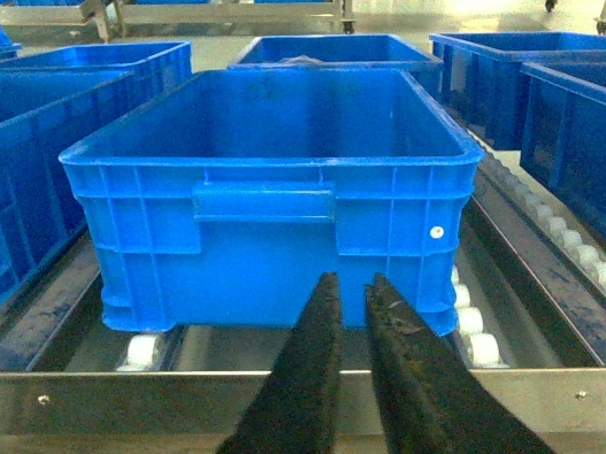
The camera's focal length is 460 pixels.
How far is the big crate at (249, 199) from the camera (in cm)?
35.2
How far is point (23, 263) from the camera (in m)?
0.473
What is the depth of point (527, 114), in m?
0.736
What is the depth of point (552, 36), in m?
1.072
